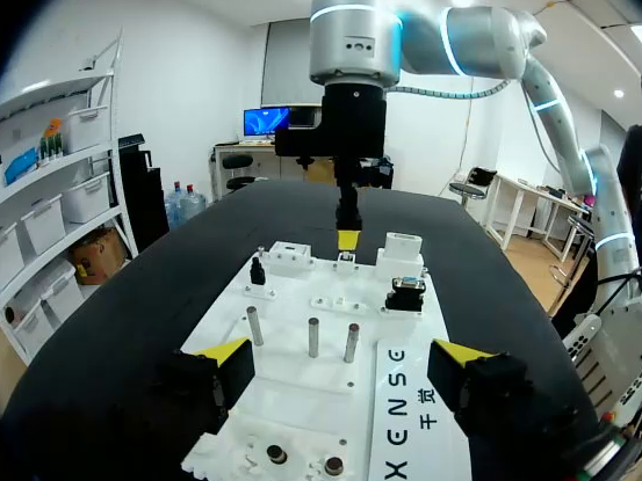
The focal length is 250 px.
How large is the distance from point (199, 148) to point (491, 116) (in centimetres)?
343.3

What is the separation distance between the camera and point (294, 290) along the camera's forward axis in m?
0.282

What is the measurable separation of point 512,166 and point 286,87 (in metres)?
3.089

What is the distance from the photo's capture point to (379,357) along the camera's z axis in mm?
193

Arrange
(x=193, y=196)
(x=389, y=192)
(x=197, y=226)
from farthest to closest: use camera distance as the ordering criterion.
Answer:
1. (x=193, y=196)
2. (x=389, y=192)
3. (x=197, y=226)

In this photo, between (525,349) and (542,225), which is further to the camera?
(542,225)

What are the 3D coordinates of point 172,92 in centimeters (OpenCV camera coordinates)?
(-141.5, -139.8, 166.3)

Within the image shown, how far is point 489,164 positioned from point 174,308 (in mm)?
3318

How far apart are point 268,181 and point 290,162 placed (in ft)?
7.413

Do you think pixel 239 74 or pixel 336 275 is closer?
pixel 336 275

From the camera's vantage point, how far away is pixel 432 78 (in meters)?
2.291

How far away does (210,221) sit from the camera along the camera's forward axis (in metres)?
0.481

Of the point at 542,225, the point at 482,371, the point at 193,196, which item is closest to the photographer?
the point at 482,371

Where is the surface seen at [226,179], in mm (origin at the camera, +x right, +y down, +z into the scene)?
(-1134, -743, 2728)

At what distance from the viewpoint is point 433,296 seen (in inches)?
11.13

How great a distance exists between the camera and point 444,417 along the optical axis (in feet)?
0.426

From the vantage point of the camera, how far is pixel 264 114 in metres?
2.723

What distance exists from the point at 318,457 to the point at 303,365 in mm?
82

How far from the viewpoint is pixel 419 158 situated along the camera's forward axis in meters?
2.698

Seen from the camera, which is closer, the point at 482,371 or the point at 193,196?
the point at 482,371

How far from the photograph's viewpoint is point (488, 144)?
7.707ft

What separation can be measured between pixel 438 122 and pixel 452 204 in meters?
2.412

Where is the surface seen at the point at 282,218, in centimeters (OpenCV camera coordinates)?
(-8.0, -4.6, 50.5)
